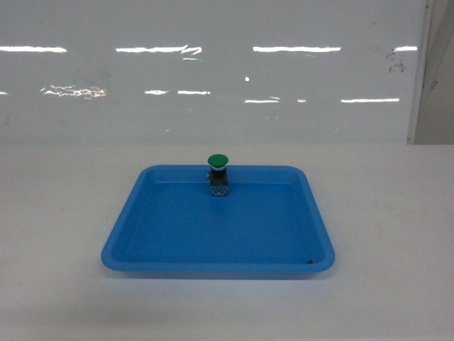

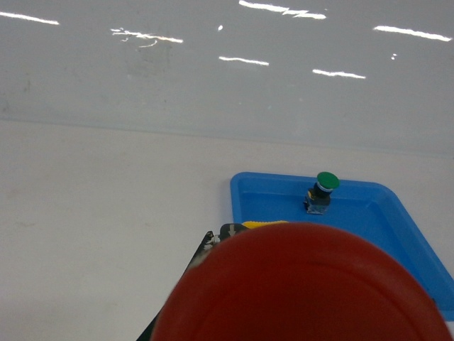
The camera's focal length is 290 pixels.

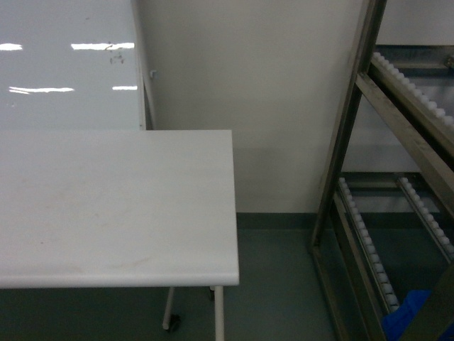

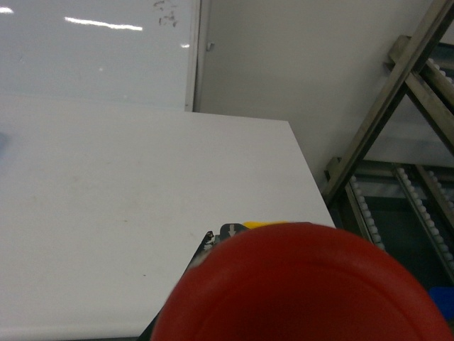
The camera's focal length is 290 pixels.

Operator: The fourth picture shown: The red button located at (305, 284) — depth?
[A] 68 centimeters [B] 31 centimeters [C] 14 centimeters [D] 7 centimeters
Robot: [D] 7 centimeters
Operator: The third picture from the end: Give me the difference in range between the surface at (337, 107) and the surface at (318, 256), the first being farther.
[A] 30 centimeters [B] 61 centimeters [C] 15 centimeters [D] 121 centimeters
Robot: [B] 61 centimeters
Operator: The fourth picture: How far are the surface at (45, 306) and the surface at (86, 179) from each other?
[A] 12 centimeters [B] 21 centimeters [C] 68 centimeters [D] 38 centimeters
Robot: [B] 21 centimeters
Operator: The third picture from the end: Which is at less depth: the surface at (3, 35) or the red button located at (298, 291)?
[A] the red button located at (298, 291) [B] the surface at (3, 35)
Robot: [A] the red button located at (298, 291)
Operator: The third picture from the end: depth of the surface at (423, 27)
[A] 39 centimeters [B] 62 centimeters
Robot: [B] 62 centimeters
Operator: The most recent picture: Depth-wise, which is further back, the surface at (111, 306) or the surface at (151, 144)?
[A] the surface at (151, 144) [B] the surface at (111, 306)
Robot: [A] the surface at (151, 144)
